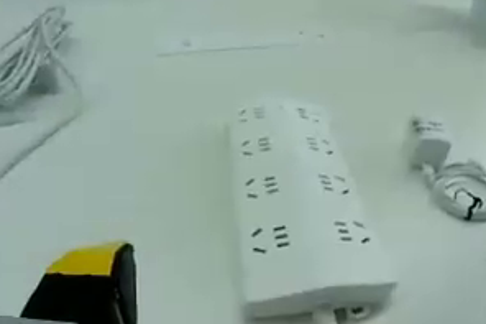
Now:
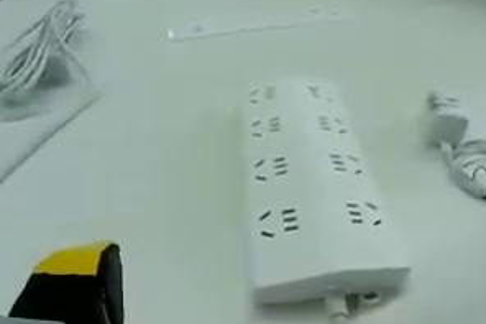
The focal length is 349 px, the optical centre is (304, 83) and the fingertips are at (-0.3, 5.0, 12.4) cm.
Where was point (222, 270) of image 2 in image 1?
[213, 284]
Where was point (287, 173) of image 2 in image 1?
[277, 192]
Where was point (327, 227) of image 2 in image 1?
[317, 244]
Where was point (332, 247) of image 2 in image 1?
[321, 263]
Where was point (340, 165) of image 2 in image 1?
[328, 185]
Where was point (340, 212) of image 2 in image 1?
[329, 230]
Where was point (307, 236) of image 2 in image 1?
[298, 252]
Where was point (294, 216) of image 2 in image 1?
[285, 233]
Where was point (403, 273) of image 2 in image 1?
[388, 289]
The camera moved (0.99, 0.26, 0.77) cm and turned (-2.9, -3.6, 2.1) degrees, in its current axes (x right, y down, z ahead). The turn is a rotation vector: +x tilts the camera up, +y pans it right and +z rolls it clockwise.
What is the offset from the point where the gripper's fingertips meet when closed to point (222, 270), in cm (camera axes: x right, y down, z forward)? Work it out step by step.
Match in image 1: (213, 284)
Lens distortion: too large to triangulate
Estimated depth ≈ 18.6 cm
Right of the camera ≈ -5.0 cm
Down from the camera ≈ 11.3 cm
Offset = (right, down, depth) - fingertips = (-5.0, 11.3, 18.6) - (-0.3, 5.0, 12.4) = (-4.7, 6.3, 6.2) cm
Would the fingertips close on that exact spot? no
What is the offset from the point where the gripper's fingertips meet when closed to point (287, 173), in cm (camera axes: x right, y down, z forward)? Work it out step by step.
Match in image 1: (277, 192)
Lens distortion: small
Corrected for the turn = (277, 192) rotated by (2.9, 3.6, -2.1) degrees = (303, 173)
Disparity in x = 303 - 287 = 16 px
Pixels from centre = 303 - 304 = -1 px
Depth = (focal length × move right - pixels from centre × move ahead) / disparity = (349 × 0.99 - (-1) × 0.77) / 16 = (345.51 - (-0.77)) / 16 = 346.28 / 16 = 21.6 cm
Right of the camera = (x - centre x) × depth / focal length = (287 - 304) × 21.6 / 349 = -1.1 cm
Down from the camera = (y - centre y) × depth / focal length = (173 - 83) × 21.6 / 349 = 5.6 cm
Offset = (right, down, depth) - fingertips = (-1.1, 5.6, 21.6) - (-0.3, 5.0, 12.4) = (-0.8, 0.6, 9.2) cm
Would the fingertips close on that exact spot? no
